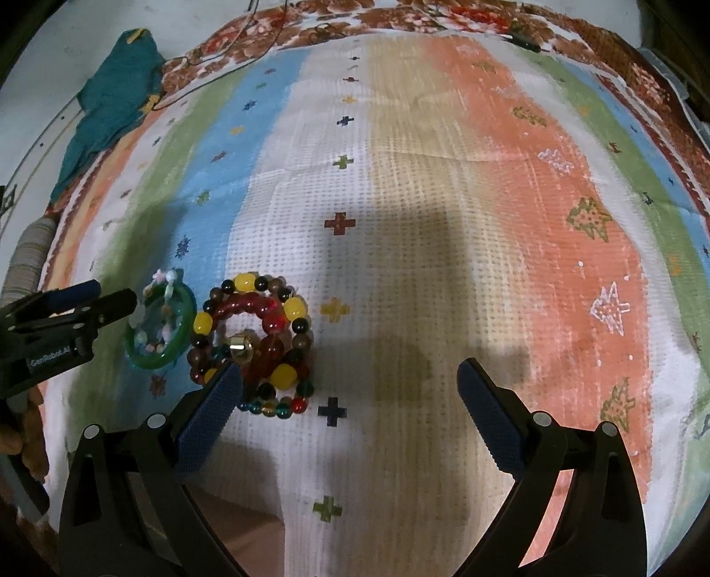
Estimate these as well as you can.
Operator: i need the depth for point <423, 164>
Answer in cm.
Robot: 18.4cm
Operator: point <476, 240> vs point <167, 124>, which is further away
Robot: point <167, 124>
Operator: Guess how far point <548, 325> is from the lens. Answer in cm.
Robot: 13.1cm
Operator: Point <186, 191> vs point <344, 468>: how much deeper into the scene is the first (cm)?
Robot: 11.7cm
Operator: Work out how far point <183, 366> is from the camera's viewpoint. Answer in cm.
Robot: 16.3cm
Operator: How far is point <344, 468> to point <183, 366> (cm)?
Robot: 13.0cm
